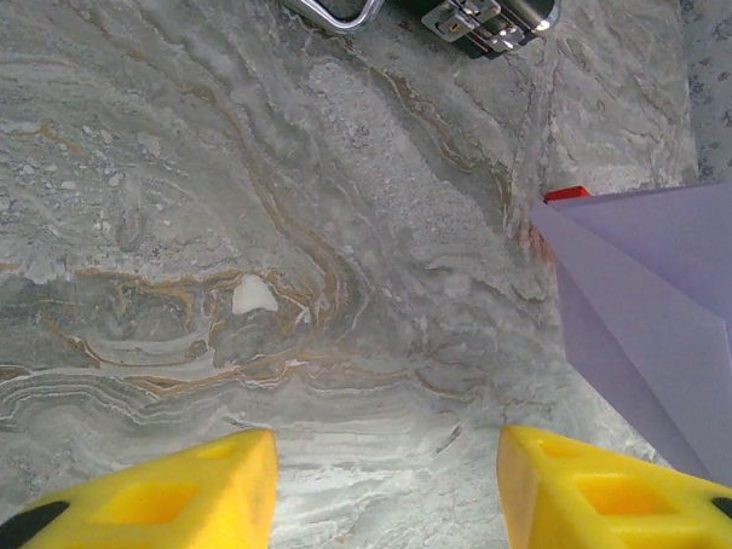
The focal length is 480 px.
Would point <597, 64> be farther from the viewpoint than the plane at <664, 322>? yes
Would point <512, 200> be farther from the viewpoint than point <359, 211>? yes
Would point <176, 145> be farther from the viewpoint than point <438, 507>? no
How far away from the viewer does point <710, 233> sit? Depth: 21 cm.
How much is the distance from point <635, 292> to point <176, 145>? About 22 cm apart.
Find the depth of point <635, 292>. About 23 cm.
Please determine how far apart the plane at <664, 322> and point <359, 211> are. roughly 16 cm
